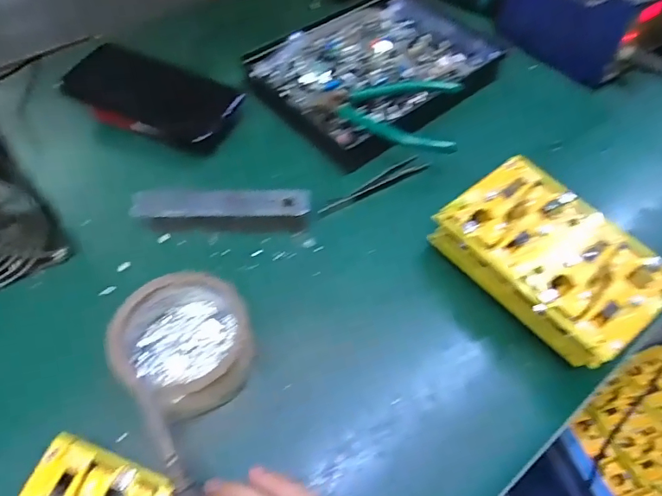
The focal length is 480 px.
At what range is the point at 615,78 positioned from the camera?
0.518 m

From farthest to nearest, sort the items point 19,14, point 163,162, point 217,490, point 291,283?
1. point 19,14
2. point 163,162
3. point 291,283
4. point 217,490

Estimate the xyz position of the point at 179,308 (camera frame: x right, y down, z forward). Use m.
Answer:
(-0.111, 0.044, 0.351)

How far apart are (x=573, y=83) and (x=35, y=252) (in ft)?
1.790

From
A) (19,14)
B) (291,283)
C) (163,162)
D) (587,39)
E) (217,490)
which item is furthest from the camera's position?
(19,14)

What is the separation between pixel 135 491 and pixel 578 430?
1.954 ft

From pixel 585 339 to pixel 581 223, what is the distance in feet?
0.271

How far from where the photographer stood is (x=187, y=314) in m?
0.348

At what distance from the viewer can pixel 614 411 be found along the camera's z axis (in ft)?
2.117

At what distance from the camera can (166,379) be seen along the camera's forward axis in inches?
12.74

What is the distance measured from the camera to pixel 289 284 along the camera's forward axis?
0.381 meters

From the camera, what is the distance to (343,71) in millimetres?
473

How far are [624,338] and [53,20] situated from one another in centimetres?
270.8

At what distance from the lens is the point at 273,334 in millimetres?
367

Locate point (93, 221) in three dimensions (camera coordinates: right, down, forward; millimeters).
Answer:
(-198, -22, 401)

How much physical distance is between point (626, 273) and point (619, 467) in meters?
0.432

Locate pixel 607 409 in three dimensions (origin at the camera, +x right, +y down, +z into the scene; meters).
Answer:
(0.371, 0.216, 0.643)

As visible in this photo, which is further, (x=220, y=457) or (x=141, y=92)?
(x=141, y=92)

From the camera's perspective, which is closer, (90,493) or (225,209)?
(90,493)

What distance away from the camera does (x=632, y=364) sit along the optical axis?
68.8 cm

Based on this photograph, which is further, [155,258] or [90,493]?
[155,258]

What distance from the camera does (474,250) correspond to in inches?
13.35

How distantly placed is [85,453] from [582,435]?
621mm
